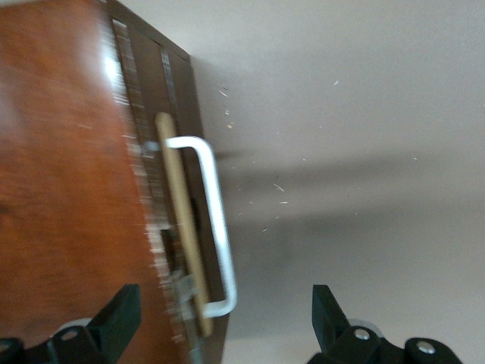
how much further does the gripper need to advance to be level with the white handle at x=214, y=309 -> The white handle at x=214, y=309 is 9.5 centimetres ahead.
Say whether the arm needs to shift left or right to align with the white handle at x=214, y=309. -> Left, as far as I can tell.
